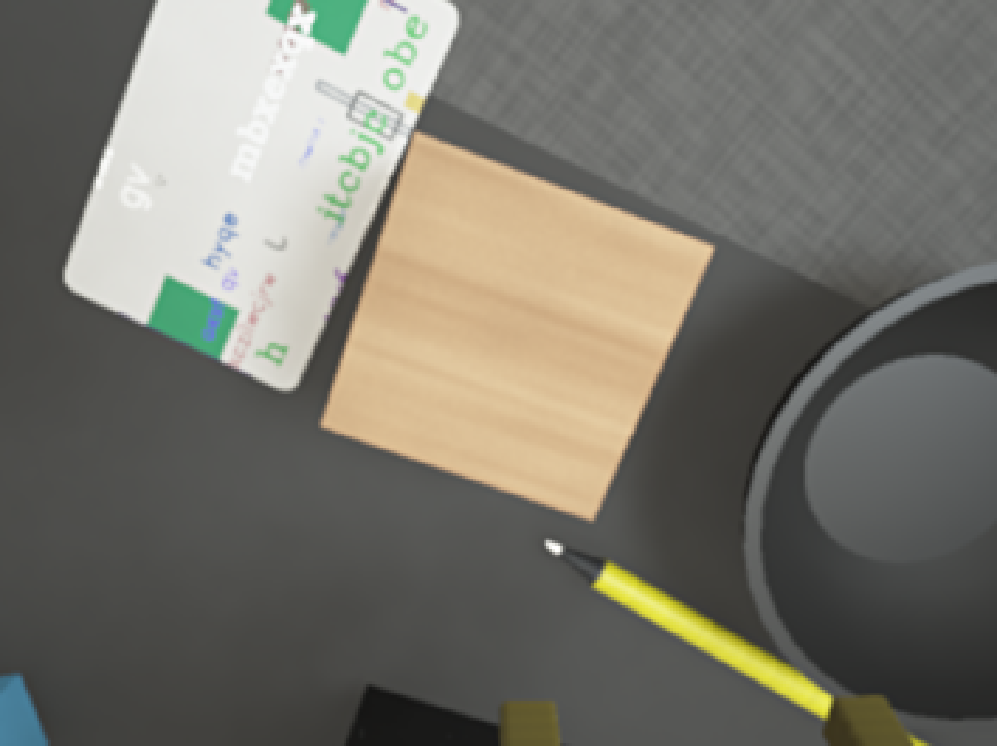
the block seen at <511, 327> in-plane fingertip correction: left 2 cm, then up 5 cm
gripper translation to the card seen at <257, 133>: left 7 cm, then up 7 cm, then forward 9 cm
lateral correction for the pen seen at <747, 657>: right 3 cm
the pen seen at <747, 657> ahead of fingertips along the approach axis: 6 cm
